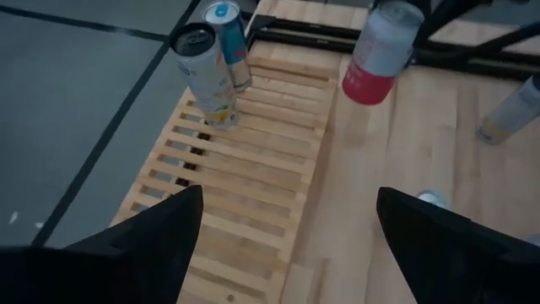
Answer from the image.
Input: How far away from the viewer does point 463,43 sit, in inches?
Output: Roughly 27.3 in
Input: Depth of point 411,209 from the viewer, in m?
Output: Roughly 0.087 m
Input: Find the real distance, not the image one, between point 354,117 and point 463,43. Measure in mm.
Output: Roughly 369 mm
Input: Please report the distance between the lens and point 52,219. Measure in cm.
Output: Roughly 142.7 cm
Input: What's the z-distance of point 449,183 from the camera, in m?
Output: Roughly 0.545 m
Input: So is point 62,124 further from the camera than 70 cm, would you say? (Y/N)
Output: Y
